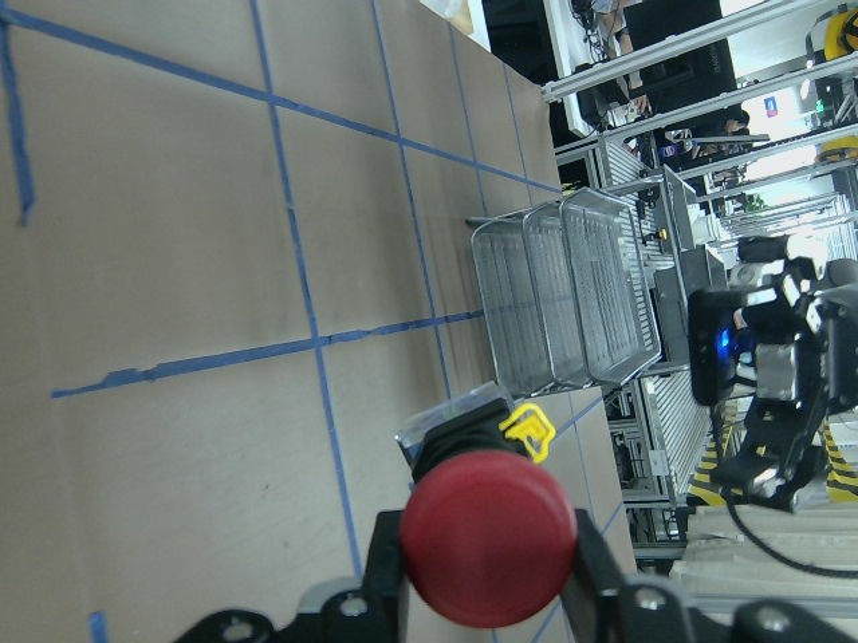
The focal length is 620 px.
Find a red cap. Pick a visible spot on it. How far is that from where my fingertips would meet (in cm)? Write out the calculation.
Where the fingertips would meet: pixel (480, 546), depth ≈ 16.0 cm
Red cap: pixel (489, 532), depth ≈ 12.7 cm
Ahead = object depth − fingertip depth = 12.7 − 16.0 = -3.3 cm
Right of the fingertips ≈ -0.1 cm
Down from the fingertips ≈ -1.5 cm
Straight-line distance = √(ahead² + right² + down²) = √((-3.3)² + (-0.1)² + (-1.5)²) = 3.6 cm
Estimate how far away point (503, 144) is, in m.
1.138
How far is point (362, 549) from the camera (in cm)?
60.6
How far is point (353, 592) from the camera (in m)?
0.116
